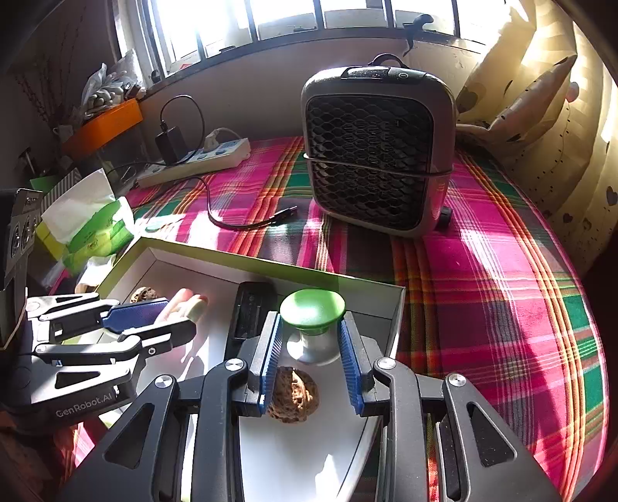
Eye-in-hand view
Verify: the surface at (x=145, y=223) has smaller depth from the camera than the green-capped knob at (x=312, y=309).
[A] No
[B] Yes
[A] No
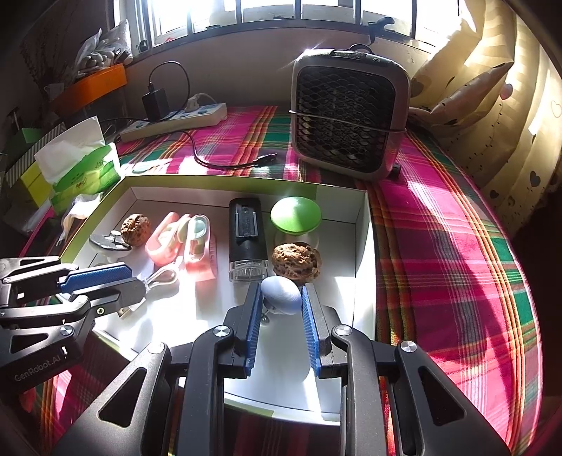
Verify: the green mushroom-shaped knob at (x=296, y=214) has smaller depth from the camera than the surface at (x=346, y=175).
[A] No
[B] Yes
[B] Yes
